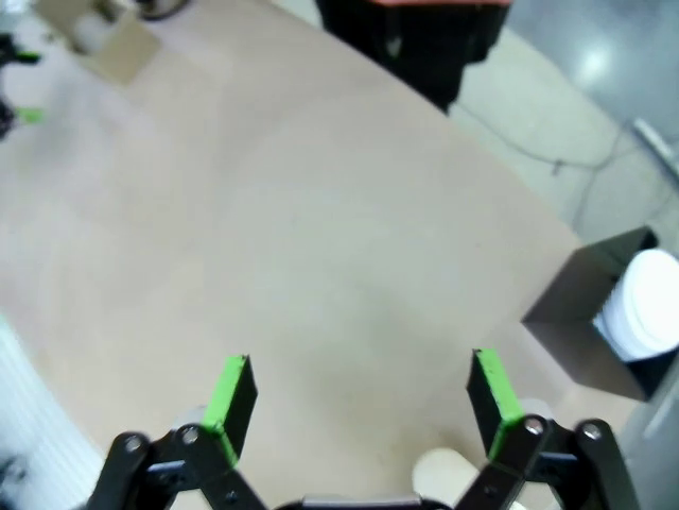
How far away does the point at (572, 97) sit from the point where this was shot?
The depth is 135.8 centimeters.
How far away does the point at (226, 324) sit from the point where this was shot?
The depth is 40.1 centimeters.
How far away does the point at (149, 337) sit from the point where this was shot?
The depth is 40.2 centimeters.
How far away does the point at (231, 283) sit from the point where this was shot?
The depth is 40.5 centimeters.
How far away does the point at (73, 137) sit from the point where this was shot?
The depth is 43.4 centimeters.
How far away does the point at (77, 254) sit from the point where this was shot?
The depth is 41.5 centimeters.
